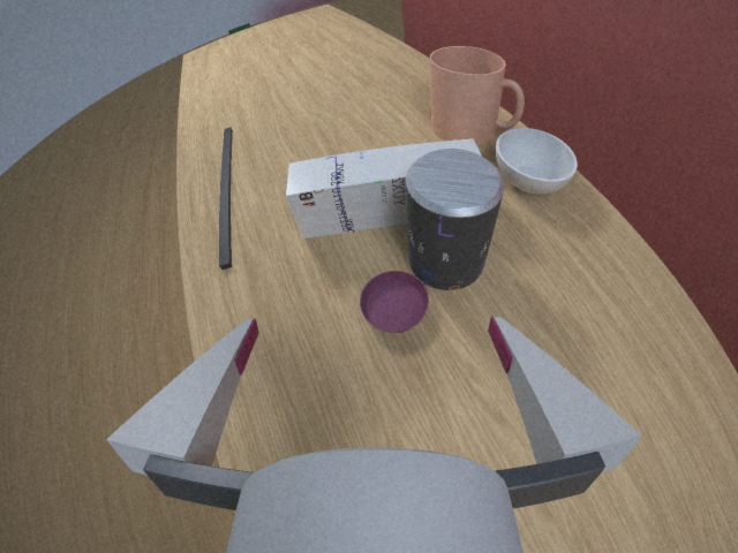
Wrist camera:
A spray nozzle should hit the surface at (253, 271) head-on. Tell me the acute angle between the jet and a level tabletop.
approximately 90°

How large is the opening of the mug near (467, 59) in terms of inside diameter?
approximately 90 millimeters

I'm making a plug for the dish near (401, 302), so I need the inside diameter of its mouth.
approximately 58 millimeters

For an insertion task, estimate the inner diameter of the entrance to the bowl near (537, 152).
approximately 91 millimeters

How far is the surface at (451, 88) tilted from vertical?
approximately 0°

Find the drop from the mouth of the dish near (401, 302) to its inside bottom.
approximately 11 millimeters

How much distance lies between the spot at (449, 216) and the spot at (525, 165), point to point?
approximately 235 millimeters

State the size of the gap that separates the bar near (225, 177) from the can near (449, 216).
approximately 190 millimeters

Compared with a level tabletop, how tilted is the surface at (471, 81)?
approximately 89°

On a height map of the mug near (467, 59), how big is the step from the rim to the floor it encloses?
approximately 99 millimeters

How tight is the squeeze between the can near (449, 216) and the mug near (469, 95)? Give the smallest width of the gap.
approximately 145 millimeters

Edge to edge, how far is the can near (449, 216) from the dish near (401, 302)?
approximately 4 millimeters

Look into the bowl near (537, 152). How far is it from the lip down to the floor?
approximately 41 millimeters

